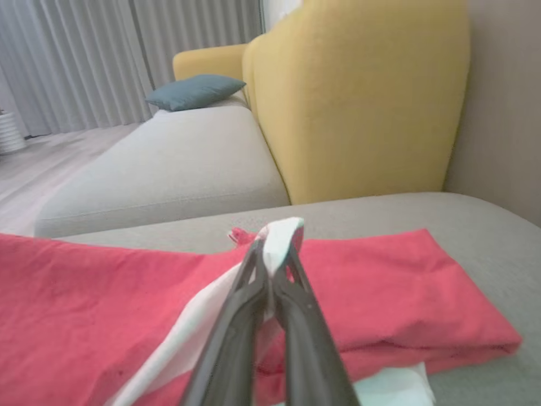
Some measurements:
1. Between the garment at [402, 282] and the teal pillow at [194, 90], which is further from where the shot was taken?
The teal pillow
2. I'd like the distance from the camera to pixel [201, 219]. Roughly is fine. Spell it out.
Seventeen inches
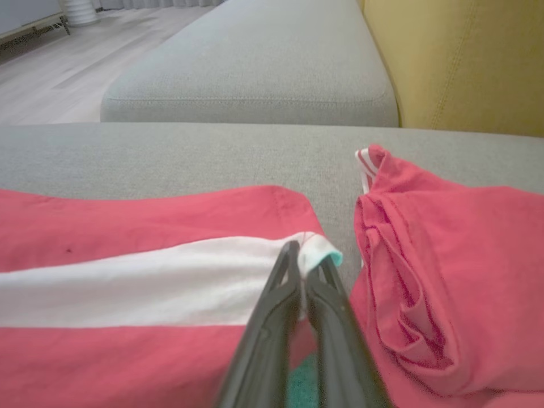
3. Between the white-striped hem at [314, 252] and pixel [112, 157], which is further from where the shot was taken?
Pixel [112, 157]
4. I'd like the distance from the camera to the yellow backrest at [510, 56]. Roughly is fine. Spell it out.
Thirteen inches
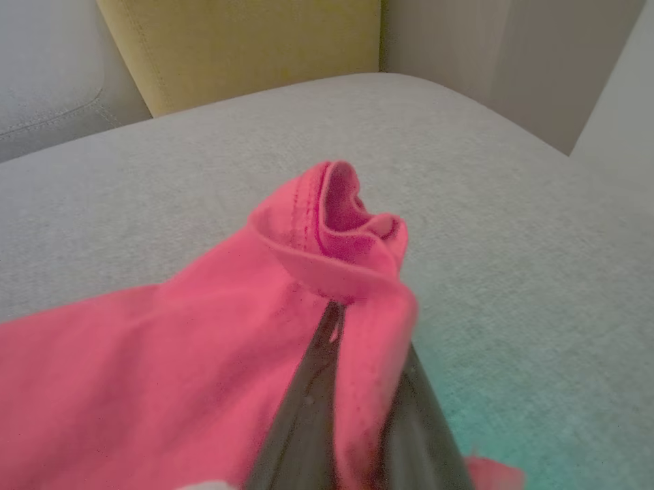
5. Between pixel [274, 164] and pixel [464, 429], which is further from where the shot was taken?
Pixel [274, 164]
6. I'd like the distance from the camera to the garment at [159, 367]. Roughly is fine. Spell it out.
Five inches
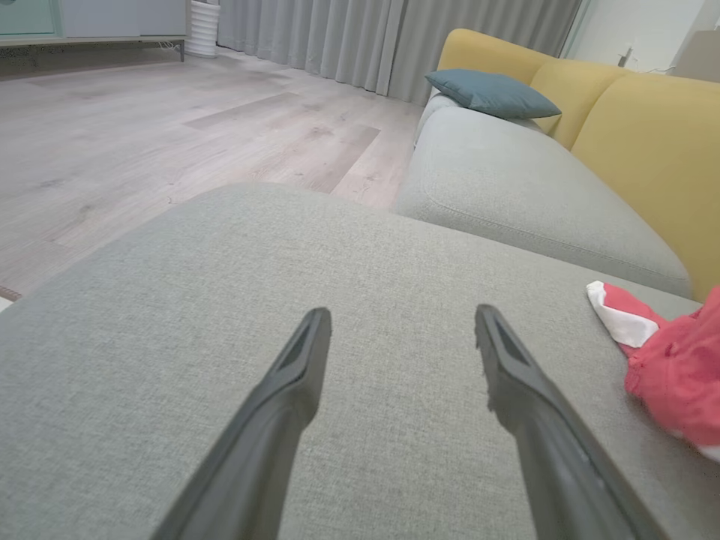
7. Between pixel [70, 389] and the blue pillow at [490, 94], which is further from where the shot was taken?
The blue pillow at [490, 94]
8. I'd like the distance from the camera to pixel [609, 131]. Roughly is fine. Spell it out.
Forty-six inches
